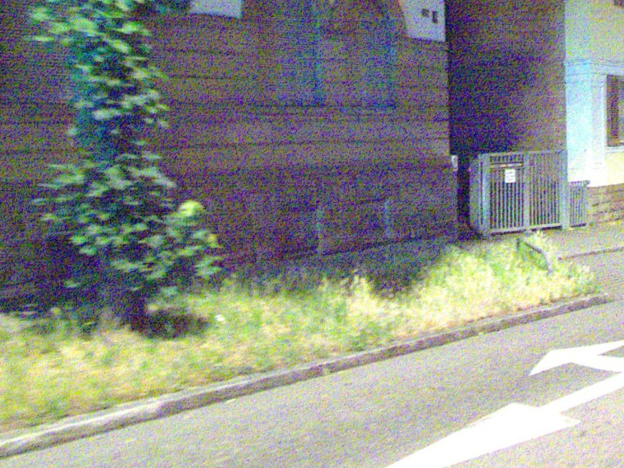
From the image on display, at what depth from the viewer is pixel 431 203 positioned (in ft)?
36.9

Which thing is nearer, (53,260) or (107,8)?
(107,8)

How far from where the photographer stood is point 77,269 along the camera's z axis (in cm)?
516

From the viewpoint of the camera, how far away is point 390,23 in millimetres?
10607

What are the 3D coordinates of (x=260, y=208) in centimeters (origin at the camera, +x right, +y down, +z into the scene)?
(-68, -33, 916)

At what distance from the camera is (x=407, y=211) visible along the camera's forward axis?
10.9 m

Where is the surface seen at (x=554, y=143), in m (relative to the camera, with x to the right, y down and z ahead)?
(5.54, -1.99, 15.26)

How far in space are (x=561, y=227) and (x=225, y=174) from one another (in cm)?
805

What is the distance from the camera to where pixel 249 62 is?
29.2 feet

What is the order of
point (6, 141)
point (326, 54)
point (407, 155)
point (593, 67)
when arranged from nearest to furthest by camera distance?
point (6, 141) → point (326, 54) → point (407, 155) → point (593, 67)

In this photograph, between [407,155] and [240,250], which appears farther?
[407,155]

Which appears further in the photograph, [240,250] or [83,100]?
[240,250]

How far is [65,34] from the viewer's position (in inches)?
187

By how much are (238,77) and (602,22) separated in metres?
9.53

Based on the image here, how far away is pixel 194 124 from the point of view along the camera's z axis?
848 centimetres

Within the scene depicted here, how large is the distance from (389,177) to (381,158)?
31cm

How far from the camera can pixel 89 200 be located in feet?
16.5

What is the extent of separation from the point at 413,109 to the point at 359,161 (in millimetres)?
1414

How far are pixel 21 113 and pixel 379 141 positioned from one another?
206 inches

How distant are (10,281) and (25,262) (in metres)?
0.24

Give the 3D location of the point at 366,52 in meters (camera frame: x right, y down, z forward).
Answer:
(0.86, -2.72, 10.40)

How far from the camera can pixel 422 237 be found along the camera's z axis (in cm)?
1126

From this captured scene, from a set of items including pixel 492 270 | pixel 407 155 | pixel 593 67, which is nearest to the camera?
pixel 492 270
